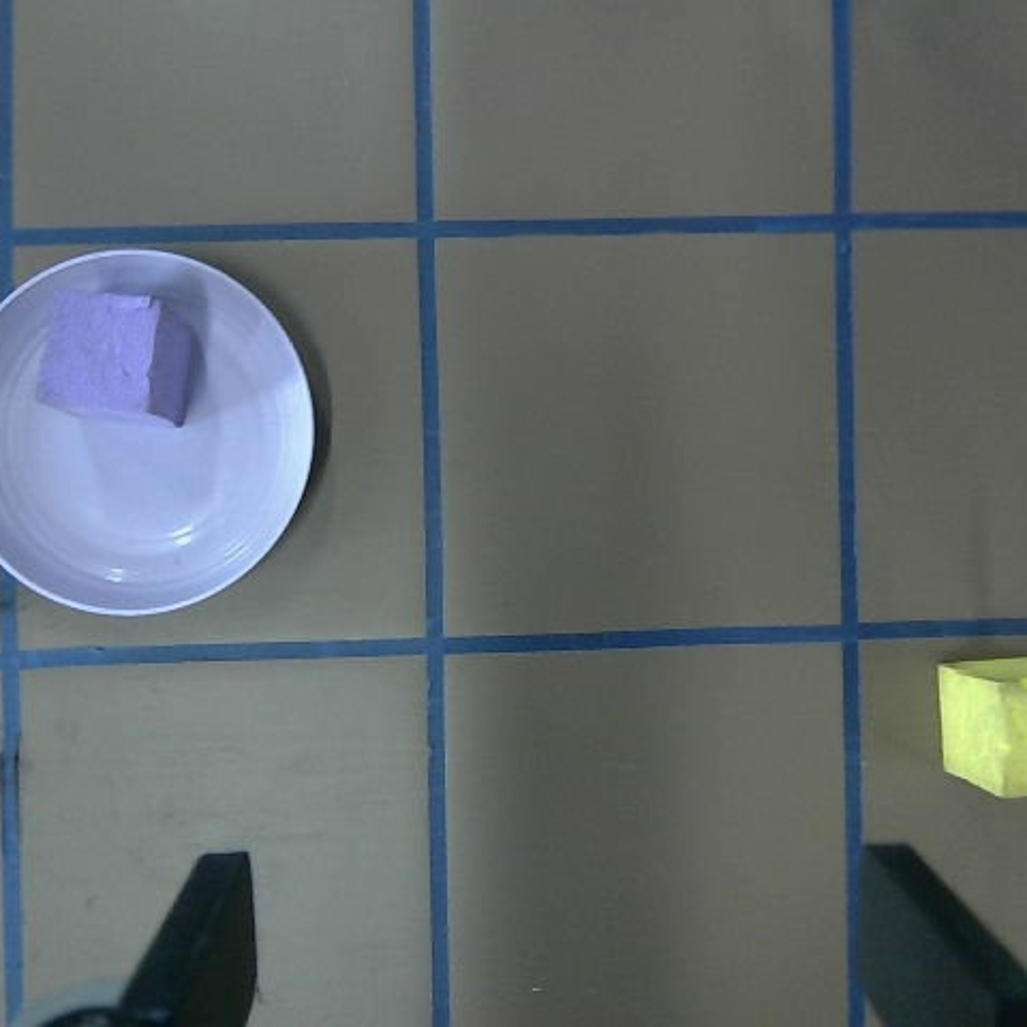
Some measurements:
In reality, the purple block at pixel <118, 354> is 7.7 cm wide.
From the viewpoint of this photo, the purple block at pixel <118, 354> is 49.9 cm away.
